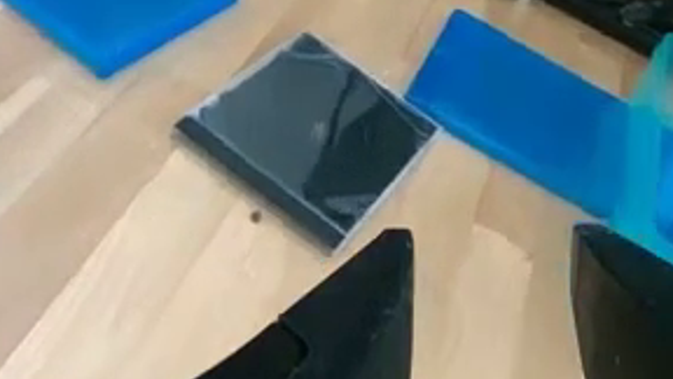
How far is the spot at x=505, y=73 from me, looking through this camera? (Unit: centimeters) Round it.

About 62 centimeters.

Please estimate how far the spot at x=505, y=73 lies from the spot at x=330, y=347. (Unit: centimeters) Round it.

About 57 centimeters.

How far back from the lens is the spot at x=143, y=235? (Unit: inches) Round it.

About 17 inches.

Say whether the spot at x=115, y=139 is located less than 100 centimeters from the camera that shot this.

Yes.

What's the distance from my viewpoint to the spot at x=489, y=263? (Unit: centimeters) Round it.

About 50 centimeters.

